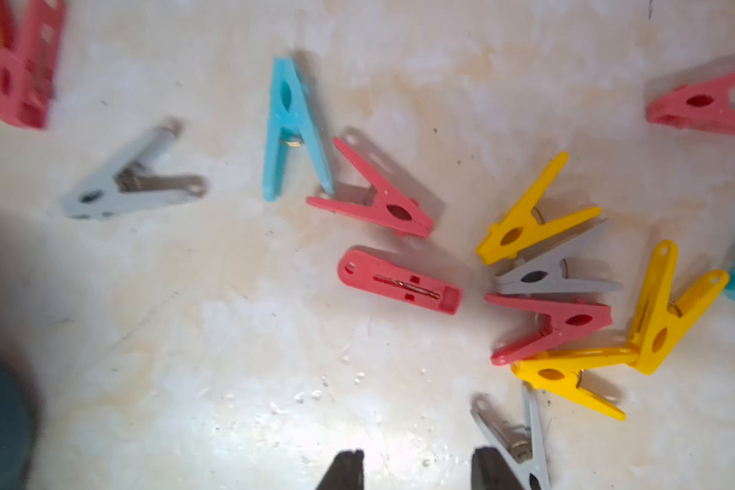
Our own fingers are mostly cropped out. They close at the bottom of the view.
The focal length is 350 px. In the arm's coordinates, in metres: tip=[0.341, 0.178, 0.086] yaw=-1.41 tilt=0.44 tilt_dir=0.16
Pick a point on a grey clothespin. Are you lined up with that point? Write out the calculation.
Grey clothespin: pixel (531, 457)
Going straight down, the gripper lands at: (423, 389)
Gap right in the picture ≈ 0.052 m
Gap up in the picture ≈ -0.028 m
Picture right, in the arm's axes = (cos(yaw), sin(yaw)) = (cos(-1.41), sin(-1.41)) = (0.160, -0.987)
Picture up, in the arm's axes = (-sin(yaw), cos(yaw)) = (0.987, 0.160)
Move = gap right · picture right + gap up · picture up = 0.052 · (0.160, -0.987) + (-0.028) · (0.987, 0.160) = (-0.019, -0.056) m
New position = tip + move = (0.341, 0.178) + (-0.019, -0.056) = (0.322, 0.122) m
Distance to move = √((-0.019)² + (-0.056)²) = 0.059 m
Lined up (within 0.02 m)? 0.059 ≥ 0.02, so no
